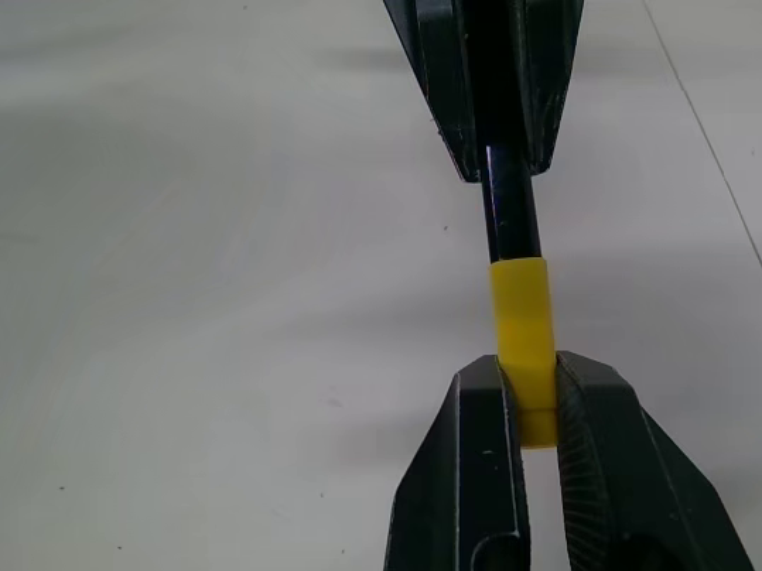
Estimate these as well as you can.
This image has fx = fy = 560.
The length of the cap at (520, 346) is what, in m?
0.031 metres
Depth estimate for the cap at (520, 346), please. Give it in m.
0.092 metres
